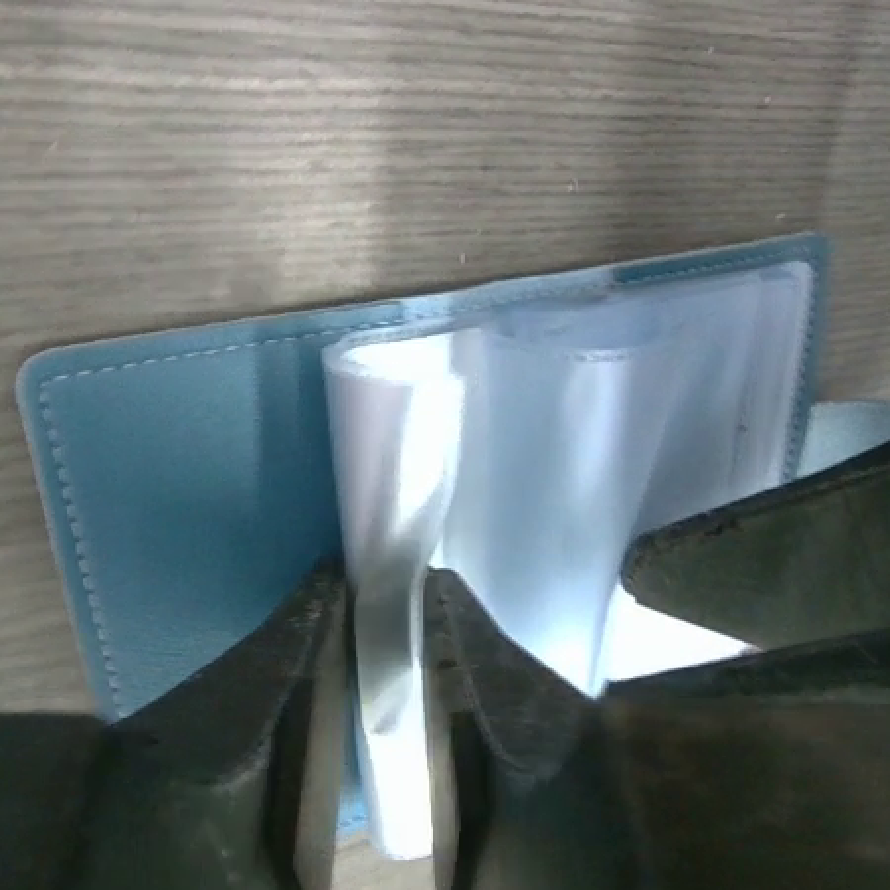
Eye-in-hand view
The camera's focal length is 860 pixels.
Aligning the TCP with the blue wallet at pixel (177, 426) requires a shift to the left.
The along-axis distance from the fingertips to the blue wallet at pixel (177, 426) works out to 8 mm.
